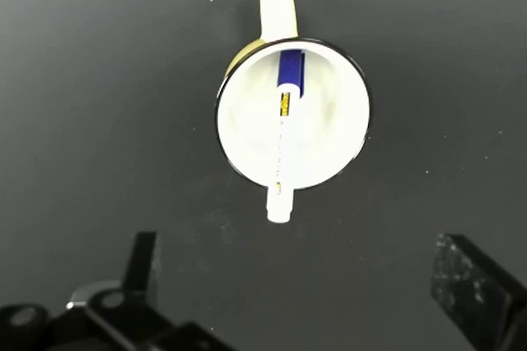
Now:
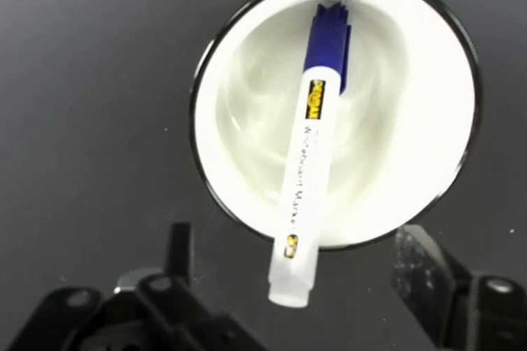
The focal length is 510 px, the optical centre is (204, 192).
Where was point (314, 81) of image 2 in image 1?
[283, 93]
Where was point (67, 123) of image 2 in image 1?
[128, 131]
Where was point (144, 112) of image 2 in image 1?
[179, 119]
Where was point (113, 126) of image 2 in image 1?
[159, 131]
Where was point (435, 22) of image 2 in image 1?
[348, 64]
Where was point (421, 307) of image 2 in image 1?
on the gripper
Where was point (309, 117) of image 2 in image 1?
[282, 115]
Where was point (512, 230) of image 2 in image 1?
[427, 173]
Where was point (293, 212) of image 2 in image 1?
[278, 171]
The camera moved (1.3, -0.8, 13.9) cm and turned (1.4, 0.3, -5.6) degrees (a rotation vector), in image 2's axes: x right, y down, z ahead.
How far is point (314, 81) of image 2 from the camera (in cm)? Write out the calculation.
In image 1: (283, 93)
Lens distortion: small
Corrected for the turn = (283, 93) rotated by (-1.4, -0.3, 5.6) degrees = (289, 114)
Disparity in y = 114 - 81 = 33 px
Pixels from centre = 114 - 192 = -78 px
Depth = (focal length * move down - pixels from centre * move ahead) / disparity = (510 * (-0.8) - (-78) * 13.9) / 33 = (-408 - (-1084.2)) / 33 = 676.2 / 33 = 20.5 cm
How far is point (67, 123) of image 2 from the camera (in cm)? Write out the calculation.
In image 1: (128, 131)
Lens distortion: small
Corrected for the turn = (128, 131) rotated by (-1.4, -0.3, 5.6) degrees = (131, 136)
Disparity in x = 131 - 67 = 64 px
Pixels from centre = 131 - 204 = -73 px
Depth = (focal length * move right - pixels from centre * move ahead) / disparity = (510 * 1.3 - (-73) * 13.9) / 64 = (663 - (-1014.7)) / 64 = 1677.7 / 64 = 26.2 cm
